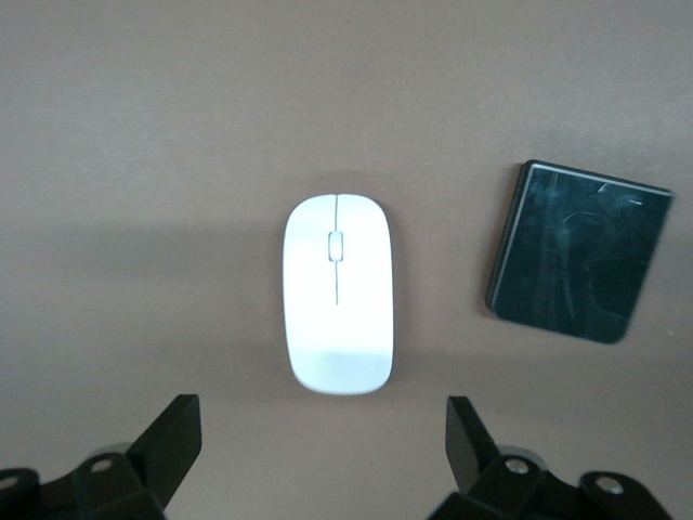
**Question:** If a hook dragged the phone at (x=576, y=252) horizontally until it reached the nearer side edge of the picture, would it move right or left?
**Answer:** Right.

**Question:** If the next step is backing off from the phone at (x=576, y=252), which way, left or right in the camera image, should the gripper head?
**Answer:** Left.

